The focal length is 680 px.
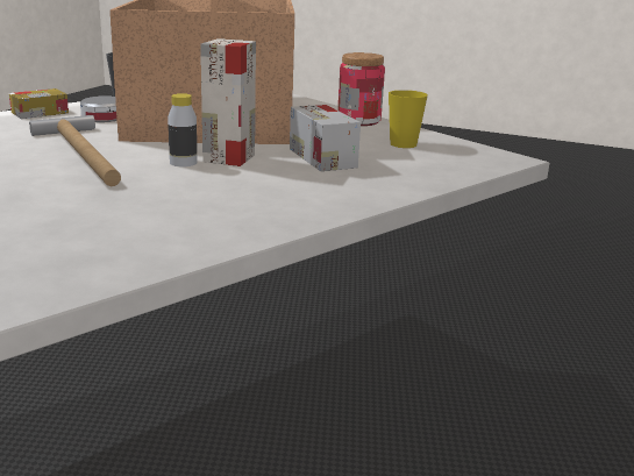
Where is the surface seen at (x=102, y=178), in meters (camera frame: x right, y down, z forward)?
(-0.299, -0.083, 0.940)

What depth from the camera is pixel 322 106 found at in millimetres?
1135

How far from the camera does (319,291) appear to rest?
2173 mm

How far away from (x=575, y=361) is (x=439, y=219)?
1.01 meters

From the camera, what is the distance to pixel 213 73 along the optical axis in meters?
1.01

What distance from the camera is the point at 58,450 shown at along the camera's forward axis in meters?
1.45

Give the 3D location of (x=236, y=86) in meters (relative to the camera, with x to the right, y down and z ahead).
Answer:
(-0.120, -0.226, 1.009)

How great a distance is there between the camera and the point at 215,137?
41.34 inches

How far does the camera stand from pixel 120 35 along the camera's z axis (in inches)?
42.99

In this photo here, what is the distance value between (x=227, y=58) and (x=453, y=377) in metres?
1.11

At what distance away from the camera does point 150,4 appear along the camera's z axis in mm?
1399

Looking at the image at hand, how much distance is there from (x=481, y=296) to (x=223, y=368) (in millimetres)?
882

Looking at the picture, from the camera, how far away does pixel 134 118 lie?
1.15 meters

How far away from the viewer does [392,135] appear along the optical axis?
3.902 ft

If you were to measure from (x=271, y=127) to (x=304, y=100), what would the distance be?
0.37 m

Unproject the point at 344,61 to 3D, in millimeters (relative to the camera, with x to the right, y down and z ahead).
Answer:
(53, -335, 1290)

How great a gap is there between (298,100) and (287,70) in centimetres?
38.4
